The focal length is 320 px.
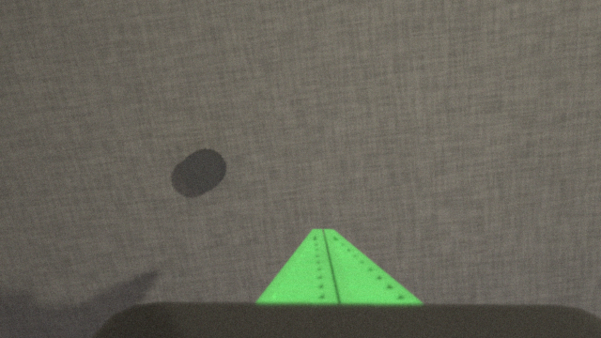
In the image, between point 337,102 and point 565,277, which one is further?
point 565,277

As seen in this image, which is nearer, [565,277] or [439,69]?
[439,69]

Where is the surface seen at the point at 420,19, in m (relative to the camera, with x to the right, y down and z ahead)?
(0.116, -0.146, 0.308)

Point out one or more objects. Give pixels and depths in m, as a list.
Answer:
- cap (203, 170): 0.322 m

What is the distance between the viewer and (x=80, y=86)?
1.074 feet

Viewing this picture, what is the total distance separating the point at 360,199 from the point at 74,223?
1.069ft

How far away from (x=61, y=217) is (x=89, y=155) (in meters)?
0.084

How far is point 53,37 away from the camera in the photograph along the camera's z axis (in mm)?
317

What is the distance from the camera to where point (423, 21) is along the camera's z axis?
1.012 feet

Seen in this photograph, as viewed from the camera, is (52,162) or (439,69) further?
(52,162)

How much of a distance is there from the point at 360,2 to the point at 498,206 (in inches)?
10.31

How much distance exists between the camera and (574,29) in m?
0.308

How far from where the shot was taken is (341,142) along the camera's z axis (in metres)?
0.336

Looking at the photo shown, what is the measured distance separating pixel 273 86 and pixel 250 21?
2.61 inches

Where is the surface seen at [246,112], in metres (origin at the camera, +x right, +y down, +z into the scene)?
(-0.056, -0.059, 0.331)

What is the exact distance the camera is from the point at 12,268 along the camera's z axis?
0.376m

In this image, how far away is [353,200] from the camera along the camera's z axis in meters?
0.351

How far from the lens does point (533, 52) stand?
31.3cm
